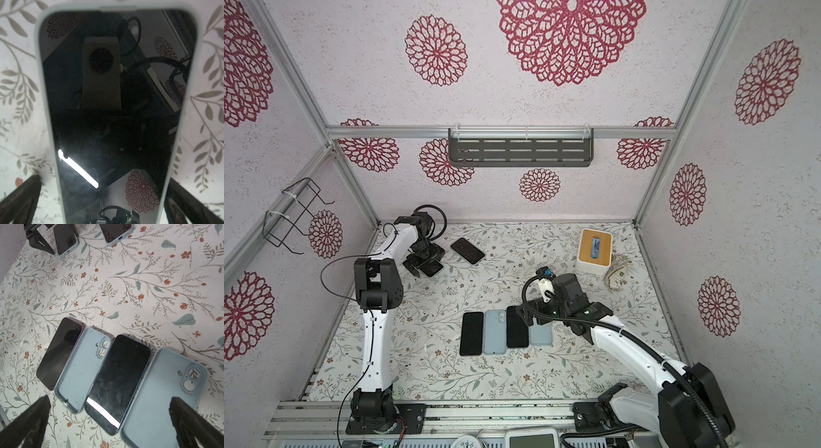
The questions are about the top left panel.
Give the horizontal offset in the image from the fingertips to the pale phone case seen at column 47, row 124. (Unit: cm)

3.3cm left.

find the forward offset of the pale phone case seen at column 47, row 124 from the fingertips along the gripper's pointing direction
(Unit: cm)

0.8cm.

